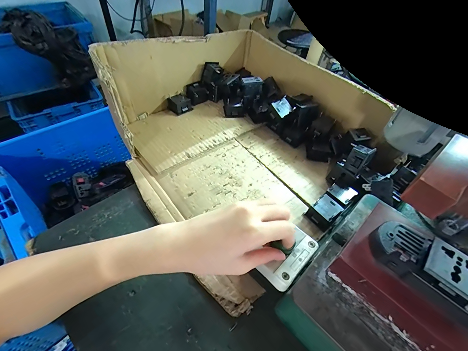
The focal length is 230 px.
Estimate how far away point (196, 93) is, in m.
0.488
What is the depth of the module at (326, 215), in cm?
34.5
